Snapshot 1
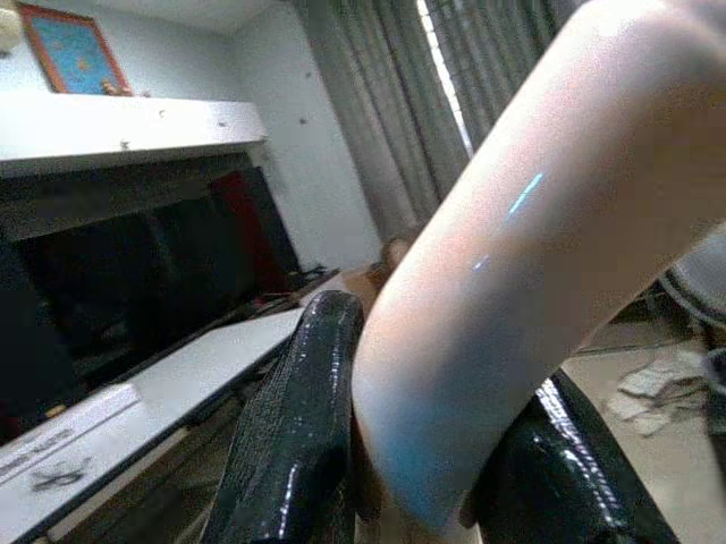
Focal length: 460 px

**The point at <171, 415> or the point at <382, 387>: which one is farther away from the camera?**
point at <171, 415>

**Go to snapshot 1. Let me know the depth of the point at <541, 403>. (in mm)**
63

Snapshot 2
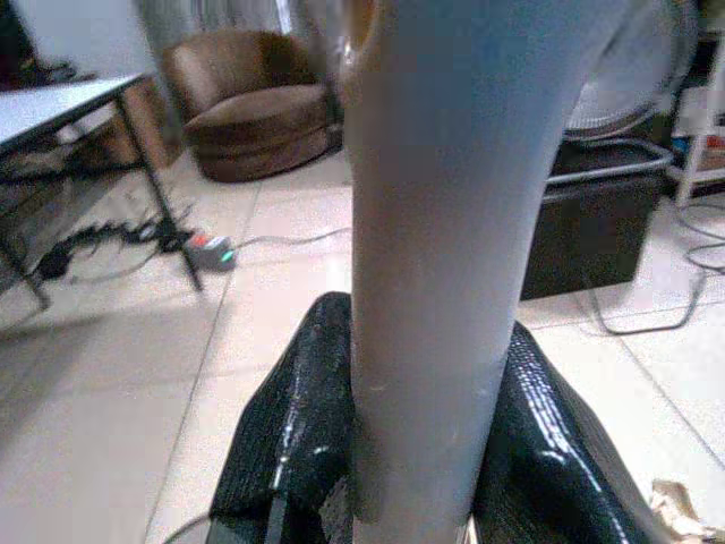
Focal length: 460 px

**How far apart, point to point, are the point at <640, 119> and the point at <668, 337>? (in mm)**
499

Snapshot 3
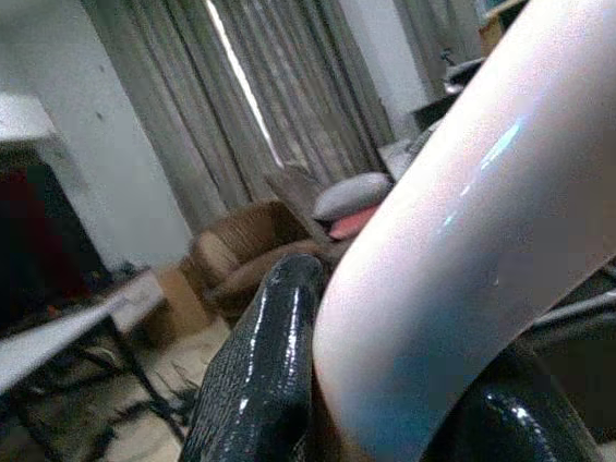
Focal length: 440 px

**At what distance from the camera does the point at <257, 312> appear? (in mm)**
72

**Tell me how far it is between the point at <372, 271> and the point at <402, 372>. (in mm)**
14

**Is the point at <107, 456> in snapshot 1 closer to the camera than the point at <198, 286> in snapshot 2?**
Yep

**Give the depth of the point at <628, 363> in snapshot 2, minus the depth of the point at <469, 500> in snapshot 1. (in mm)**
937

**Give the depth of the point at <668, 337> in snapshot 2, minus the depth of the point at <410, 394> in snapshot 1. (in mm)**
981

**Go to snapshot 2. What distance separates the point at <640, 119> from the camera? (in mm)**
1040

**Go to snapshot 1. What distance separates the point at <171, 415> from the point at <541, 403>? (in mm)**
1128

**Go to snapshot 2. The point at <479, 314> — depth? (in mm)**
55

